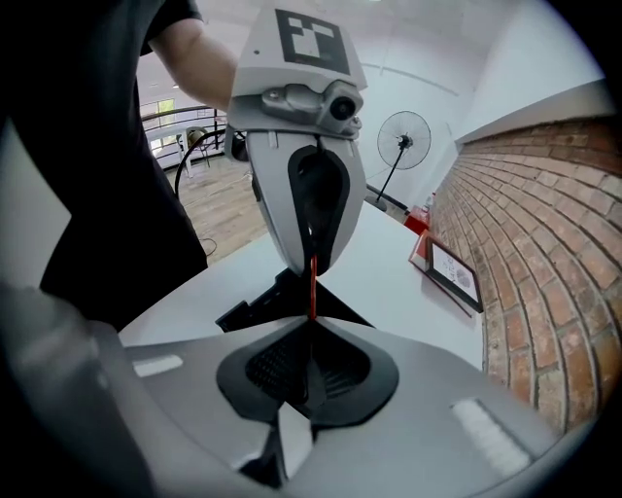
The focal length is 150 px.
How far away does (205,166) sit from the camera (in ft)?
5.908

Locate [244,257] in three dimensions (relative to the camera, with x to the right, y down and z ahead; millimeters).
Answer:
(-125, 24, 247)

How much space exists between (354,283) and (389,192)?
2.689 meters

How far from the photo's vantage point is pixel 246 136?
76 millimetres

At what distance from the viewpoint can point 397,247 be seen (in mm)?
376

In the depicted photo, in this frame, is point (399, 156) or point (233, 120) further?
point (399, 156)

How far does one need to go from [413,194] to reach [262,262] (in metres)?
2.761

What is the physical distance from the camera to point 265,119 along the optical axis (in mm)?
76

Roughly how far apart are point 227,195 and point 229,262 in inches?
62.18

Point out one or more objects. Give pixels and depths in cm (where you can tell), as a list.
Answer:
- black box (255, 309): 18.0 cm
- thin red knife (313, 281)

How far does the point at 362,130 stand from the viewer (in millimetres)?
2137

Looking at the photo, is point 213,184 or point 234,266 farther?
point 213,184

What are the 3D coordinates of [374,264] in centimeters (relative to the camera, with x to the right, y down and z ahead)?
(13.9, 4.5, 31.6)

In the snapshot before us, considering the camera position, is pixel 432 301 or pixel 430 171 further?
pixel 430 171

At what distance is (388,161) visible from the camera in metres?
2.003

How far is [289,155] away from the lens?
88 millimetres

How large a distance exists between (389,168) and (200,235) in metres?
2.828

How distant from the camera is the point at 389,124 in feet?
5.812
